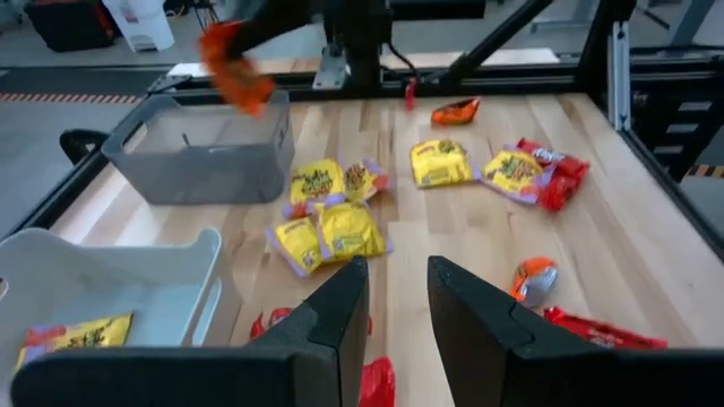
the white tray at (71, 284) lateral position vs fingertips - 29.4 cm left.
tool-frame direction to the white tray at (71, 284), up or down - Down.
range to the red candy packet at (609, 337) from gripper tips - 26.1 cm.
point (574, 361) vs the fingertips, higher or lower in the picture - Lower.
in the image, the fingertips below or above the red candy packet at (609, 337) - Above.
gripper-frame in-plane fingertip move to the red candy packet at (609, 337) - 17.8 cm right, 13.6 cm down.
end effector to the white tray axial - 20.5 cm.
